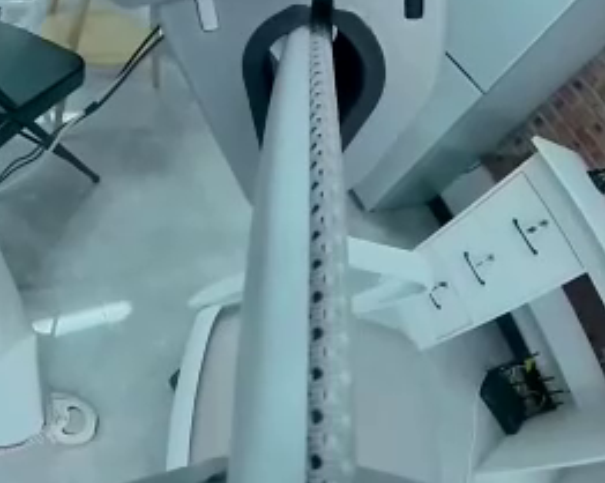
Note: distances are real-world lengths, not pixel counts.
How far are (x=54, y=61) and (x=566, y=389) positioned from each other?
81.78 inches

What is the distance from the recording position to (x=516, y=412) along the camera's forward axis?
1.25 meters

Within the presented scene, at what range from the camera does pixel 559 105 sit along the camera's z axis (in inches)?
50.40

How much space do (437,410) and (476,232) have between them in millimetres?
644

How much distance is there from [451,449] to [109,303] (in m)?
1.22

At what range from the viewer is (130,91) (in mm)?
1263

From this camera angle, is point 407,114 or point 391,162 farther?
point 391,162

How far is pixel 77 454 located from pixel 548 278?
49.08 inches

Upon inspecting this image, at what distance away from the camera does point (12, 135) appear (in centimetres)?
55.1

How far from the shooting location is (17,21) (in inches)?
38.75

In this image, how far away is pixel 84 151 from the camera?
1.02m

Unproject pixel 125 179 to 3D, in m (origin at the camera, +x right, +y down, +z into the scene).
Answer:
(-0.561, -0.210, 1.033)

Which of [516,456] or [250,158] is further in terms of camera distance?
[516,456]

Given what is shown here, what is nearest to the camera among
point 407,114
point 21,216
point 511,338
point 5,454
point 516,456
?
point 407,114

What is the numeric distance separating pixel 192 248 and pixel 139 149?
432mm

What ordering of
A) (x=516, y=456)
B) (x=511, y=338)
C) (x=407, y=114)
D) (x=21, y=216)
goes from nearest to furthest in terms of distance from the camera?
(x=407, y=114) < (x=21, y=216) < (x=516, y=456) < (x=511, y=338)

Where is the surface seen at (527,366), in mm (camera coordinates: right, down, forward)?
(1082, 564, 1442)

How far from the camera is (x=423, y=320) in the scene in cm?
118.7

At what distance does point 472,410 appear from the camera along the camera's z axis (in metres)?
1.20

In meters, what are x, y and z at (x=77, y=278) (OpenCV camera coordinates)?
(-0.587, 0.086, 0.798)

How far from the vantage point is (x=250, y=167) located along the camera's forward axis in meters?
0.14

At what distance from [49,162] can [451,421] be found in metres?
1.64
